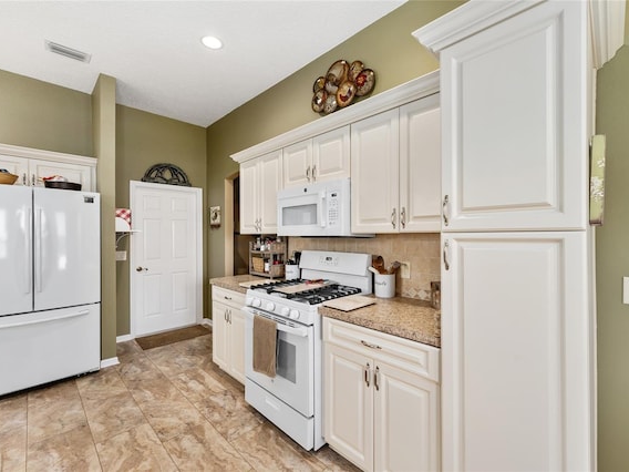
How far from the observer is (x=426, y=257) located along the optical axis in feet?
6.89

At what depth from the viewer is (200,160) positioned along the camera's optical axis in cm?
485

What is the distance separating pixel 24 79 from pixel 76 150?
2.64 ft

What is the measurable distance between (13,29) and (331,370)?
12.1ft

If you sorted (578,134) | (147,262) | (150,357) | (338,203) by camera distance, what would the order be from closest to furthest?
1. (578,134)
2. (338,203)
3. (150,357)
4. (147,262)

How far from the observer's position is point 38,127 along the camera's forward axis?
11.7 ft

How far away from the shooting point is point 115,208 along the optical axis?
3860 millimetres

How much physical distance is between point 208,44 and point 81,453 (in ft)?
10.5

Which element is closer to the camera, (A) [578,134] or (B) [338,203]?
(A) [578,134]

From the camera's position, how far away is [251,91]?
3.68 meters

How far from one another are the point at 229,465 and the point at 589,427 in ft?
6.11

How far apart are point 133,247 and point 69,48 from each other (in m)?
2.26

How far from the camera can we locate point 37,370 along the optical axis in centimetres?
290

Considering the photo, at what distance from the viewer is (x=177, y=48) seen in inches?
112

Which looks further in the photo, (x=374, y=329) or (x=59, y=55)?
(x=59, y=55)

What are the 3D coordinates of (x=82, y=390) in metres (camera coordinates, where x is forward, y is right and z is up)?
(2.92, -2.08, -1.39)

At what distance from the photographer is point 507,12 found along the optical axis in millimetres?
1117

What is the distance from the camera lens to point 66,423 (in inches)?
94.8

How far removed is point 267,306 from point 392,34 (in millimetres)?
2229

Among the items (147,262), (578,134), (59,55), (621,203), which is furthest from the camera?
(147,262)

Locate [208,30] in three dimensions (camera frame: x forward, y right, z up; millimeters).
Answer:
(2584, -853, 1672)

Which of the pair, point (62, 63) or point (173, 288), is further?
point (173, 288)

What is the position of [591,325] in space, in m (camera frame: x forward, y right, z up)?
(1.10, 1.03, -0.33)
